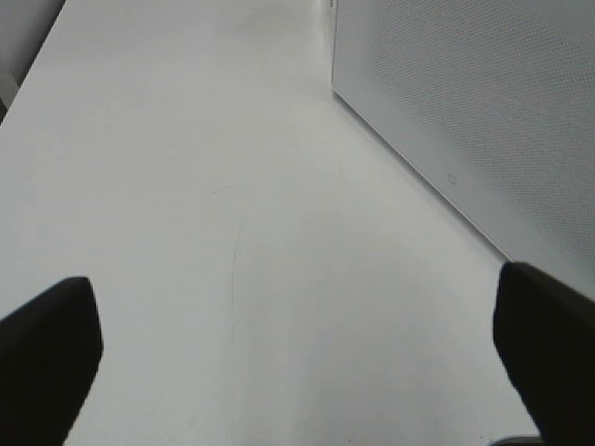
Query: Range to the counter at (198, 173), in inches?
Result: Around 19.0 inches
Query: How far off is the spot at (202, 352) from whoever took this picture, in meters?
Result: Around 0.378 meters
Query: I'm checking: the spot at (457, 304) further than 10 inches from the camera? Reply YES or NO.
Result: YES
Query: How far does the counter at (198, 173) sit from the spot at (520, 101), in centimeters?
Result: Around 28.5 centimeters
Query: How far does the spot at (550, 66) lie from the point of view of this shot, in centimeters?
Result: Around 30.1 centimeters
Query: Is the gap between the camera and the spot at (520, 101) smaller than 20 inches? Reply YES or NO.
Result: YES
